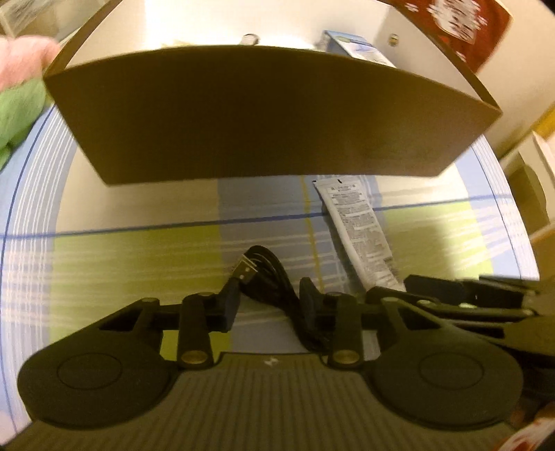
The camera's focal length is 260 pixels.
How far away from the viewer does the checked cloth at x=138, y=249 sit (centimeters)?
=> Approx. 17.2 cm.
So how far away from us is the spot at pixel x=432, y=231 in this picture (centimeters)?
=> Approx. 22.1 cm.
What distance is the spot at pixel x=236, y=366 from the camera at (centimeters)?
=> Approx. 5.7 cm.
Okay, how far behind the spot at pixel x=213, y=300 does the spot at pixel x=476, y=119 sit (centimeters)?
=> Approx. 5.1 cm.
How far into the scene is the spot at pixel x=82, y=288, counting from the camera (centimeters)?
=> Approx. 15.1 cm.
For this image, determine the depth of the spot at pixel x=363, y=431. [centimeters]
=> Approx. 3.5 cm.
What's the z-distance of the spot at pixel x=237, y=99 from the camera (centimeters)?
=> Approx. 13.0 cm.
